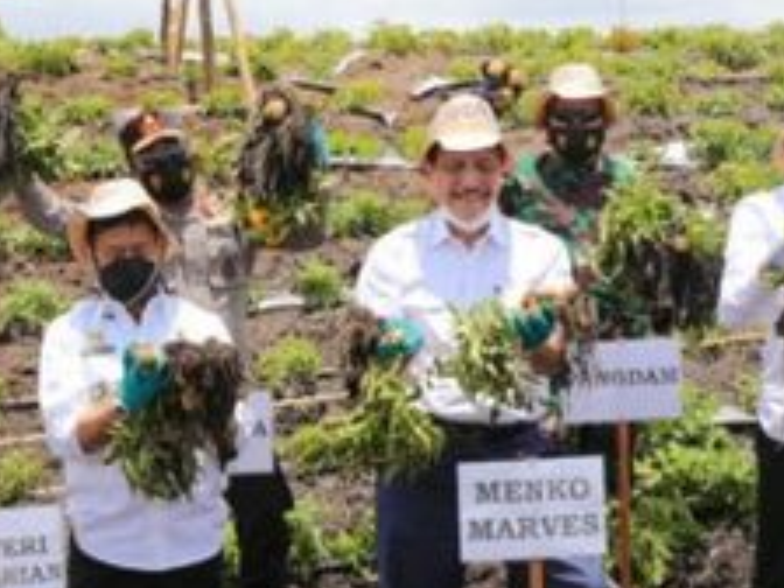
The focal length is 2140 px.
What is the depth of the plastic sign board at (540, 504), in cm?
559.0
